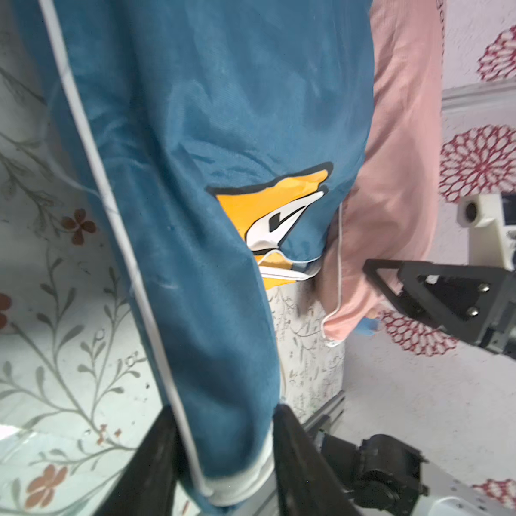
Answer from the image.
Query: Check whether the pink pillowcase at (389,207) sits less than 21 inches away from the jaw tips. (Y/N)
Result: Y
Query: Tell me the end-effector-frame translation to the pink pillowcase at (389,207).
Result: right 7.5 inches, down 1.0 inches, forward 11.5 inches
